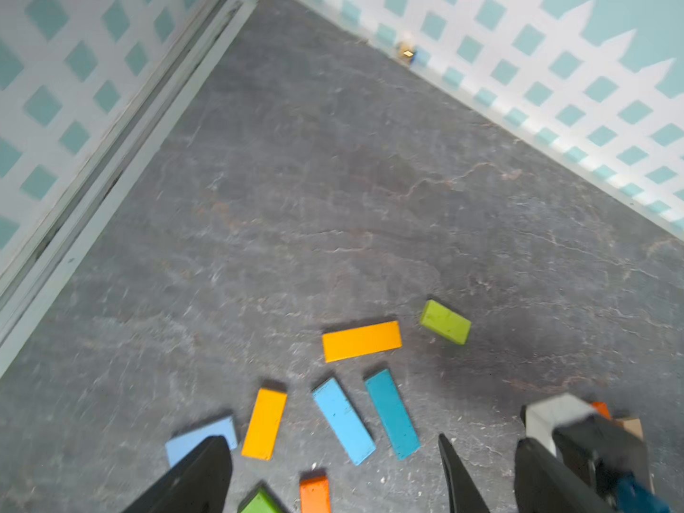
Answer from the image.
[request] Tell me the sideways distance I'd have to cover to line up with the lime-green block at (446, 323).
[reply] Right 9.5 cm
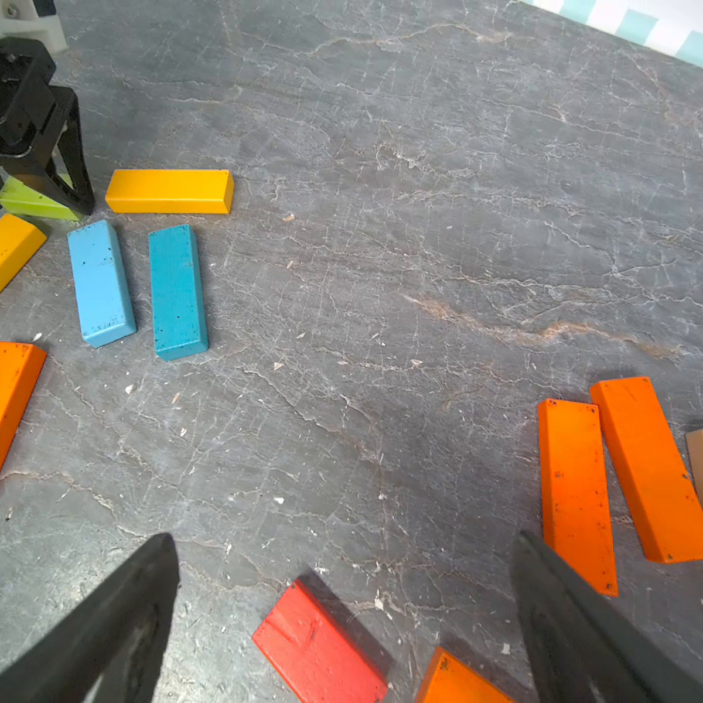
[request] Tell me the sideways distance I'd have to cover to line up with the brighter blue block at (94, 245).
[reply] Left 18.1 cm
